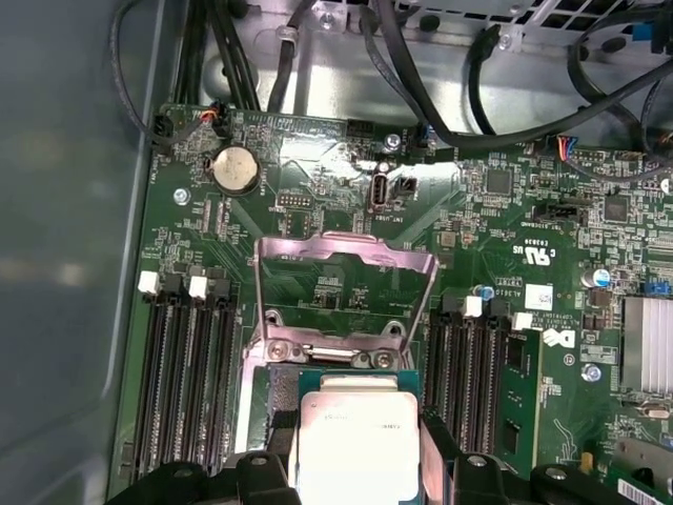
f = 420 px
How much larger is the depth of the spot at pixel [239, 389] than that of the spot at pixel [267, 460]? -> 0.076 m
What is the direct line distance between the cpu cover at [347, 246] and the spot at pixel [466, 104]? -> 0.098 m
How far away does the spot at pixel [555, 424] sit from the point where this was shot? -> 0.188 m
Tell me whether the spot at pixel [489, 379] is closer to the camera than the spot at pixel [466, 104]. -> Yes
Does the cpu cover at [347, 246] fall at a range of less than 0.34 m from the camera? -> Yes
Quick one: depth of the spot at pixel [128, 341]? -> 0.182 m
